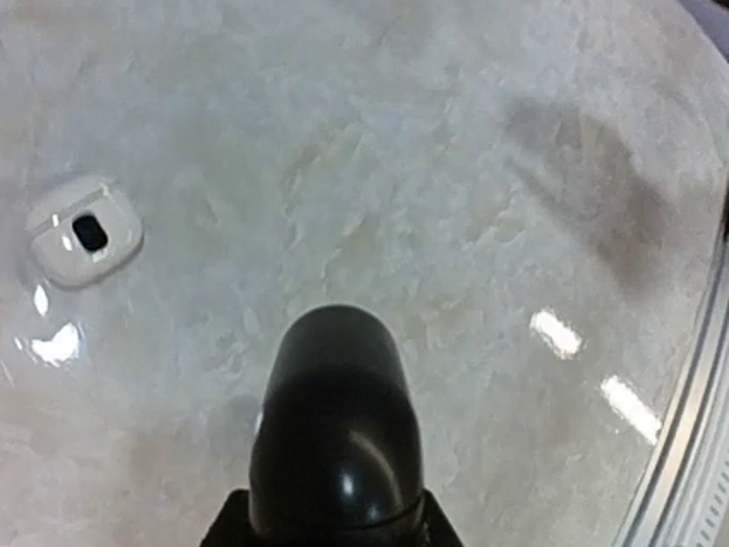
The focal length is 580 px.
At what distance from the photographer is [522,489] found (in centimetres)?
33.3

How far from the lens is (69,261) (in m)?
0.24

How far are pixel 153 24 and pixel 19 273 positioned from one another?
0.16 meters

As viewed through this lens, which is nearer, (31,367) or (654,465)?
(31,367)

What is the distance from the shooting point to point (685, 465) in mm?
402

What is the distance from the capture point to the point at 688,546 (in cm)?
38.9

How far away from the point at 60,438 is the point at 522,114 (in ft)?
1.17

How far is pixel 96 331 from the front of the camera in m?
0.25

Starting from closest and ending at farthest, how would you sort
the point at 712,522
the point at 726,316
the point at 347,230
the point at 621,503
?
the point at 347,230, the point at 621,503, the point at 712,522, the point at 726,316

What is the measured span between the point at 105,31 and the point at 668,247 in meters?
0.44

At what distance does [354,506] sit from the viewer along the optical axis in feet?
0.22

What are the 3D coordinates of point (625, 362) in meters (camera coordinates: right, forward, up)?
(0.188, 0.391, -0.067)

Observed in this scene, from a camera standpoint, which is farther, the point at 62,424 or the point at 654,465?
the point at 654,465

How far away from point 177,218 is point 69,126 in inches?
2.97

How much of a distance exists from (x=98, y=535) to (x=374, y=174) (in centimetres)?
24.4

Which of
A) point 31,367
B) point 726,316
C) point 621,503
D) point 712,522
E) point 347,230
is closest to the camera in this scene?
point 31,367

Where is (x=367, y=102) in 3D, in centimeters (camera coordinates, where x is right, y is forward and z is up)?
(0.3, 34.4, 10.4)

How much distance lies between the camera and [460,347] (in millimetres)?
335

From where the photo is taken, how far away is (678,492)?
394mm

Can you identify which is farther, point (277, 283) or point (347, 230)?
point (347, 230)

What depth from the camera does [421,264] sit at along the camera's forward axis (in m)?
0.34

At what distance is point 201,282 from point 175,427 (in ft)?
0.24

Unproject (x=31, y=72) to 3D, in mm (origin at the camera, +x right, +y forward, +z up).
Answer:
(-175, 259, 103)
